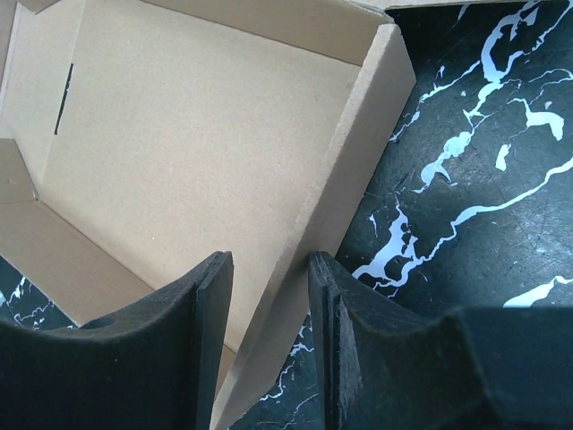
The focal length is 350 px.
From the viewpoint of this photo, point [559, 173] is 5.6 inches away.
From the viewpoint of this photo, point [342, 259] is 7.3 inches away.
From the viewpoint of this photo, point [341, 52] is 6.7 inches away.
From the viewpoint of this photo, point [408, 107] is 6.6 inches away.
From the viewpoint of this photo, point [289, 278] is 5.6 inches away.
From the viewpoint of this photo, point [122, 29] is 9.9 inches away.
